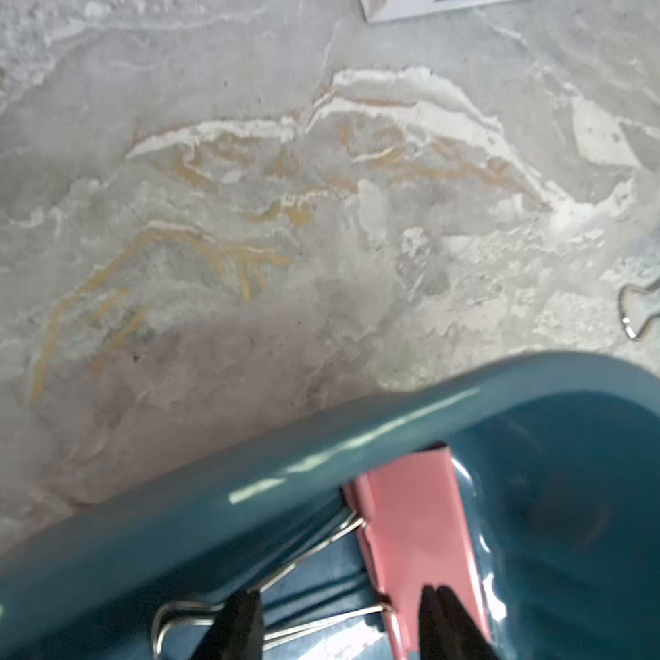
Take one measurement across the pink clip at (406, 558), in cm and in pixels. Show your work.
Actual size ≈ 2.7 cm
Opposite edges: (368, 570), (470, 538)
Size in pixels = √((470 − 368)² + (570 − 538)²) = 107 px
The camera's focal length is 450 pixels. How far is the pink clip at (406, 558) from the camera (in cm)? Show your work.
Depth = focal length × actual size / size in pixels = 450 × 2.7 / 107 = 11.4 cm
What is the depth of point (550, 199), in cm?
14.7
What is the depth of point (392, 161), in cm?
12.5
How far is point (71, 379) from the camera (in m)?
0.10
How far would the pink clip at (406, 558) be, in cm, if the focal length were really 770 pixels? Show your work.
Depth = focal length × actual size / size in pixels = 770 × 2.7 / 107 = 19.4 cm
